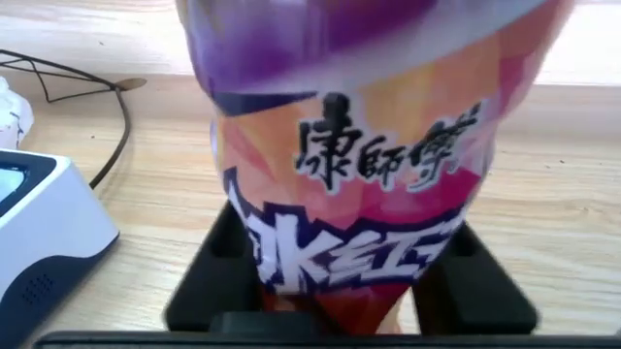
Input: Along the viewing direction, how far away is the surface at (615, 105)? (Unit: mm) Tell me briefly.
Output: In this image, the depth of the surface at (615, 105) is roughly 324 millimetres.
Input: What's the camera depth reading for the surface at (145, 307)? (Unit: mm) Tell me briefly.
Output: From where the picture was taken, the surface at (145, 307) is about 183 millimetres away.
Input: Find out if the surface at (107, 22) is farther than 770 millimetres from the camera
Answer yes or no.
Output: no
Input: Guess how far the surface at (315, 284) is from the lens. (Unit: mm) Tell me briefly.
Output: Looking through the camera, the surface at (315, 284) is about 73 millimetres away.
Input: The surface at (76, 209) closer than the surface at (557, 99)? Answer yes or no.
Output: yes
